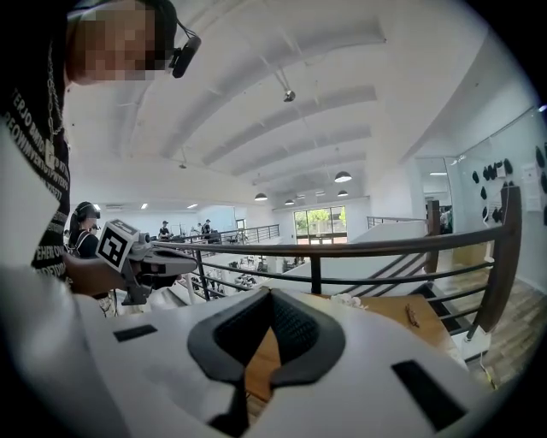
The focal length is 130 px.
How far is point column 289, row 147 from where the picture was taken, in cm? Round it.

411 cm

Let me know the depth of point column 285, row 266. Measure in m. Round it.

8.35 m

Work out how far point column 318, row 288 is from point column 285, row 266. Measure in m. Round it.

7.99 m

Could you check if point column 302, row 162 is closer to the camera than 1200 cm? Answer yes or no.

Yes

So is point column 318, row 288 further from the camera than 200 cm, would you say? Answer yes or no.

No

